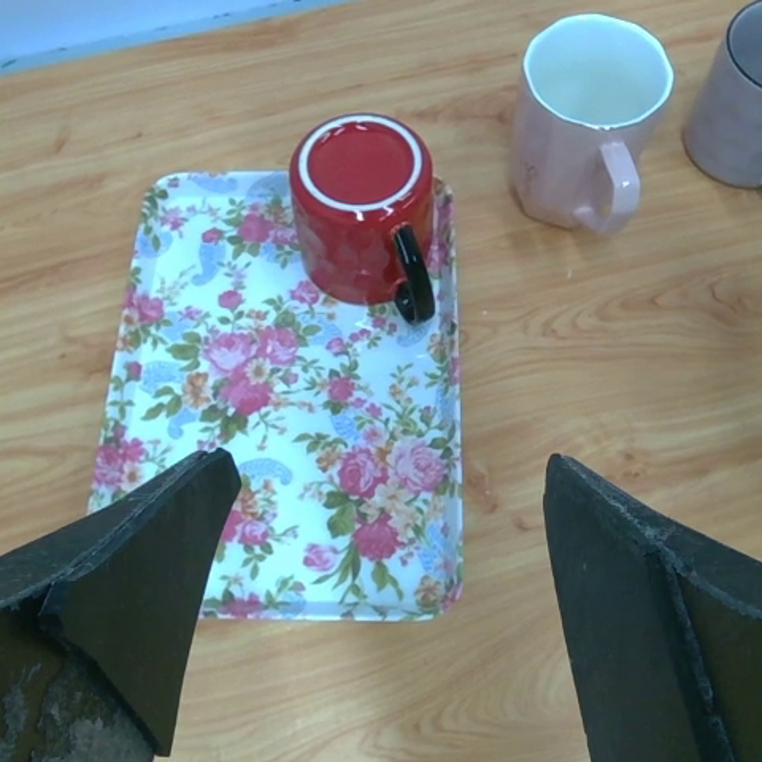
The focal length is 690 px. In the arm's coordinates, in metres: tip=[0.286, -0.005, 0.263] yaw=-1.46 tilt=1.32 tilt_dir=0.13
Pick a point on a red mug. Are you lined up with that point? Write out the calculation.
Red mug: pixel (362, 181)
Spot straight below the gripper: (409, 607)
Error right in the picture ≈ -0.021 m
Error up in the picture ≈ 0.218 m
Picture right, in the arm's axes = (cos(yaw), sin(yaw)) = (cos(-1.46), sin(-1.46)) = (0.111, -0.994)
Picture up, in the arm's axes = (-sin(yaw), cos(yaw)) = (0.994, 0.111)
Move = error right × picture right + error up × picture up = -0.021 × (0.111, -0.994) + 0.218 × (0.994, 0.111) = (0.214, 0.045) m
Goal = tip + move = (0.286, -0.005) + (0.214, 0.045) = (0.500, 0.040) m
Length of the move = √(0.214² + 0.045²) = 0.219 m
Lined up (within 0.02 m)? 0.219 ≥ 0.02, so no
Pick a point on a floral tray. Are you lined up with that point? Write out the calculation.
Floral tray: pixel (288, 377)
Spot straight below the gripper: (409, 607)
Error right in the picture ≈ -0.074 m
Error up in the picture ≈ 0.139 m
Picture right, in the arm's axes = (cos(yaw), sin(yaw)) = (cos(-1.46), sin(-1.46)) = (0.111, -0.994)
Picture up, in the arm's axes = (-sin(yaw), cos(yaw)) = (0.994, 0.111)
Move = error right × picture right + error up × picture up = -0.074 × (0.111, -0.994) + 0.139 × (0.994, 0.111) = (0.130, 0.089) m
Goal = tip + move = (0.286, -0.005) + (0.130, 0.089) = (0.416, 0.084) m
Length of the move = √(0.130² + 0.089²) = 0.158 m
Lined up (within 0.02 m)? 0.158 ≥ 0.02, so no
